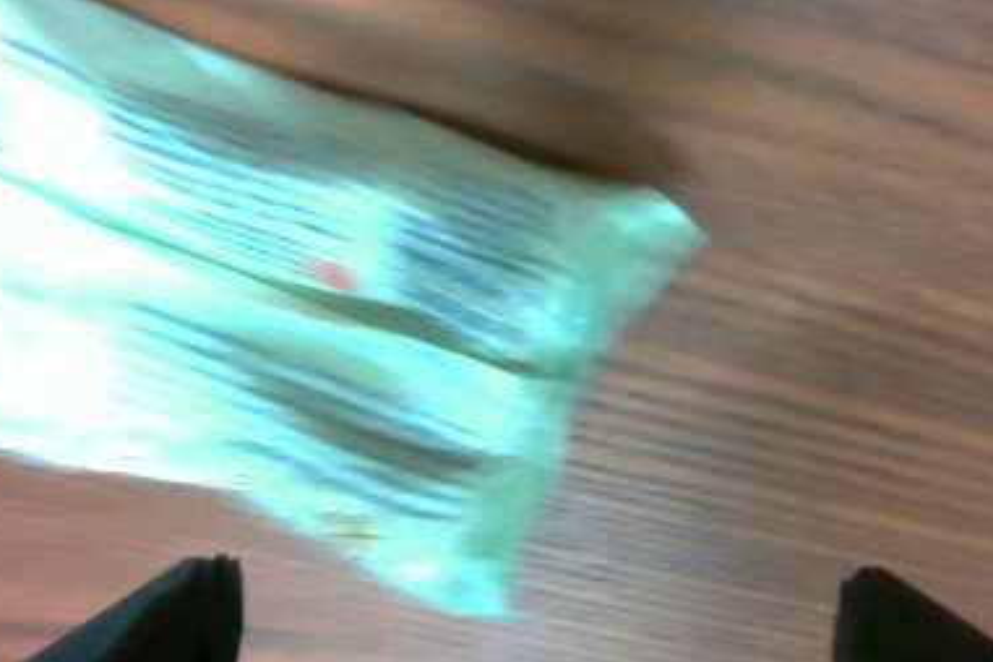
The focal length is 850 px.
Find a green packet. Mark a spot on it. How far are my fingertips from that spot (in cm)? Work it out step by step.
Where the fingertips would meet: at (536, 606), depth: about 9.5 cm
Green packet: at (199, 277), depth: about 12.1 cm
Ahead = object depth - fingertip depth = 12.1 - 9.5 = 2.6 cm
Right of the fingertips: about -4.8 cm
Down from the fingertips: about -3.7 cm
Distance = sqrt(ahead^2 + right^2 + down^2) = sqrt(2.6^2 + (-4.8)^2 + (-3.7)^2) = 6.6 cm
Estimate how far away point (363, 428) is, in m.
0.130
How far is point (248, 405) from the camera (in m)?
0.127
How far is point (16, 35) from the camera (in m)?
0.120
